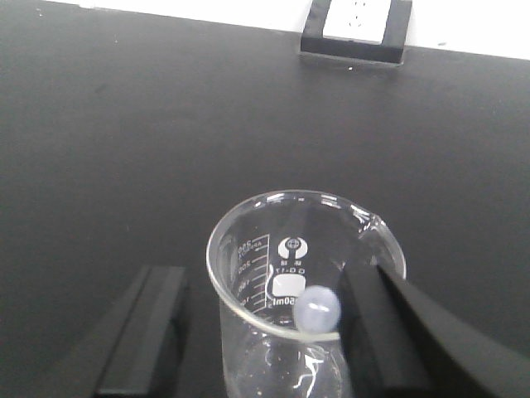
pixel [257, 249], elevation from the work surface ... 7.0 cm
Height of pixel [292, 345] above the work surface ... 8.5 cm
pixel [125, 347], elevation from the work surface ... 13.8 cm
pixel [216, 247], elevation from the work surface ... 9.4 cm
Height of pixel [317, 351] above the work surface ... 8.2 cm
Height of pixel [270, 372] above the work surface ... 5.8 cm
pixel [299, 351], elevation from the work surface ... 8.1 cm
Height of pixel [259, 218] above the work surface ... 8.7 cm
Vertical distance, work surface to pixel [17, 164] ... 0.0 cm
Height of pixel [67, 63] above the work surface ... 0.0 cm
